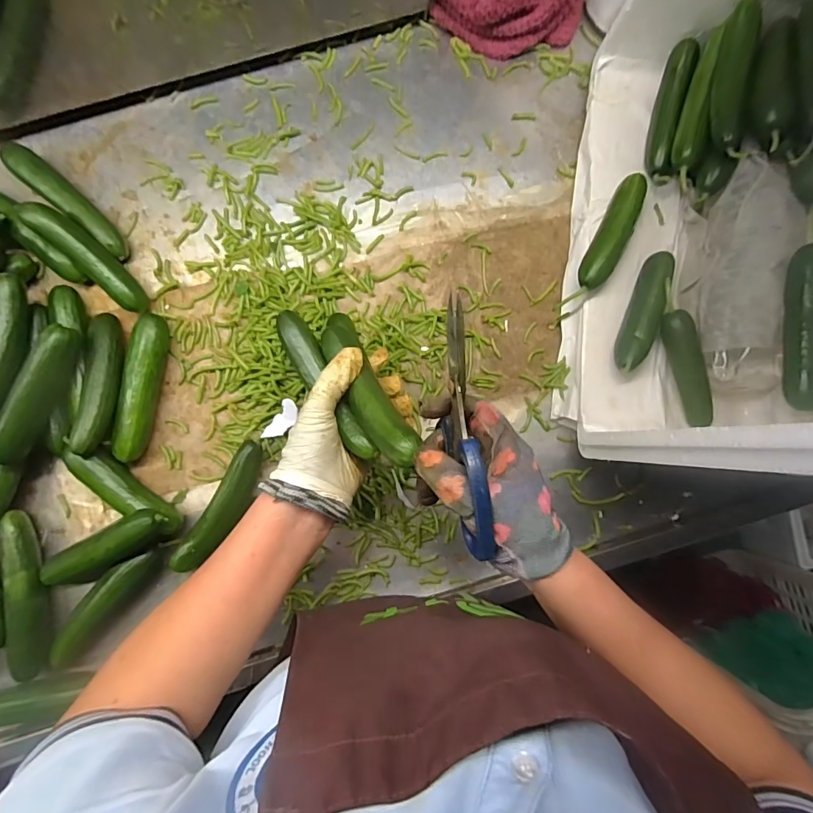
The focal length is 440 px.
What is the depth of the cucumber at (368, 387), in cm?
33.5
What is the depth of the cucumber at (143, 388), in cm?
42.3
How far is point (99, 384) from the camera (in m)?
0.40
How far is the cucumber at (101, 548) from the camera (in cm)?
39.9
